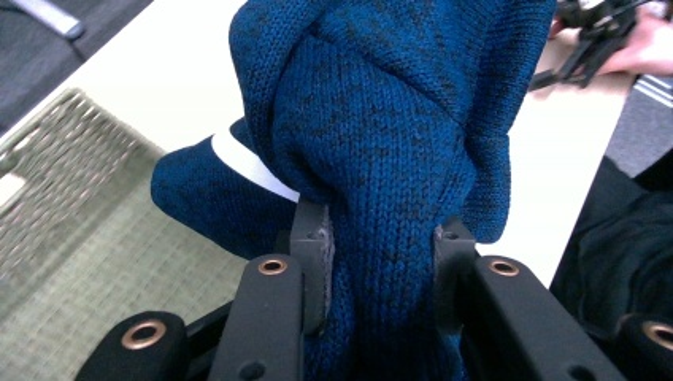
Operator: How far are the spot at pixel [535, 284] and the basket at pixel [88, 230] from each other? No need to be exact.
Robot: Just about 16 in.
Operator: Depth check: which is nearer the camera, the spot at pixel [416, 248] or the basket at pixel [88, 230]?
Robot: The spot at pixel [416, 248] is the nearer one.
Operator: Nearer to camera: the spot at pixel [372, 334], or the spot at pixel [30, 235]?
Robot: The spot at pixel [372, 334], I think.
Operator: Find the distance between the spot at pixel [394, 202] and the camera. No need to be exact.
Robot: Close to 3 in.
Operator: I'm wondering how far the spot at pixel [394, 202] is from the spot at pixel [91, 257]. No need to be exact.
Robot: Looks like 15 in.
